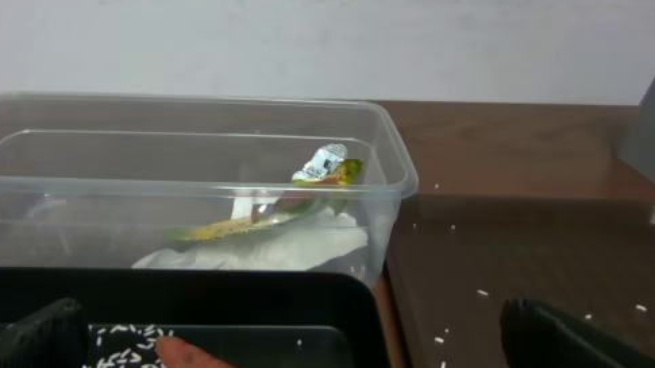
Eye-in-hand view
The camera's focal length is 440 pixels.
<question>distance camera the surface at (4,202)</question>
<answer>24.5 cm</answer>
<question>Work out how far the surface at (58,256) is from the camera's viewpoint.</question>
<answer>27.4 cm</answer>
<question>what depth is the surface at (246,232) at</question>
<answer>27.4 cm</answer>
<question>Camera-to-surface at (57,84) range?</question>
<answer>56.2 cm</answer>
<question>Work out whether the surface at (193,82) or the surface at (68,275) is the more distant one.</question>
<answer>The surface at (193,82)</answer>
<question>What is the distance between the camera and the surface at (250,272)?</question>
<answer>27.2 cm</answer>
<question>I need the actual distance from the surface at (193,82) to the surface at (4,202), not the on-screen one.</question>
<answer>37.2 cm</answer>
